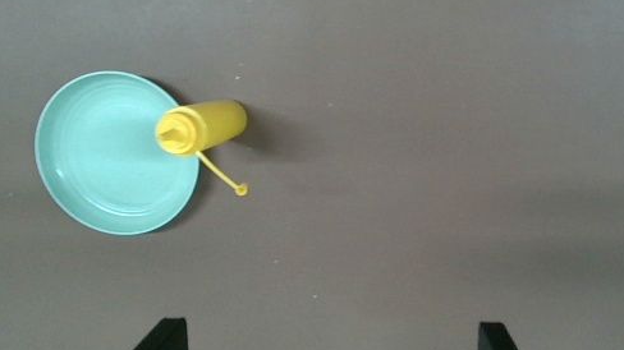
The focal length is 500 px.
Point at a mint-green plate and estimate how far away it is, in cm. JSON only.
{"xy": [104, 166], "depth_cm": 60.7}
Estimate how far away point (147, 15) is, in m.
0.579
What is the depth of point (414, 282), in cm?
62.5
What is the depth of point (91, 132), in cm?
59.9
